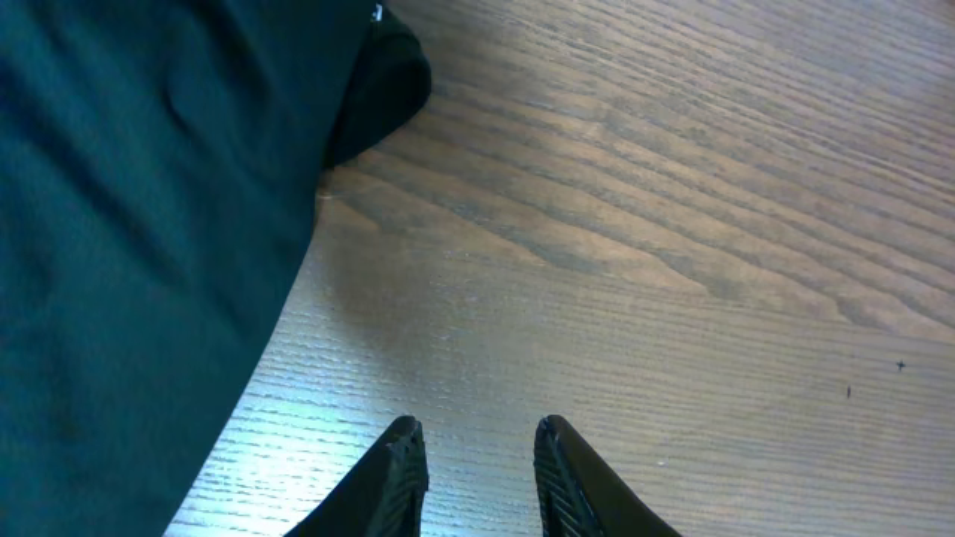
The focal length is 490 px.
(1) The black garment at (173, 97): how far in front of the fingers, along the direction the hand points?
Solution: 3.9 inches
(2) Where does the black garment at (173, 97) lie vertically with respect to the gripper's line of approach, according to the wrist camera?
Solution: Up by 2.1 inches
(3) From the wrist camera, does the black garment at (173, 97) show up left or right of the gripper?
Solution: Left
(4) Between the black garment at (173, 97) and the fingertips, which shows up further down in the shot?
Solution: The fingertips
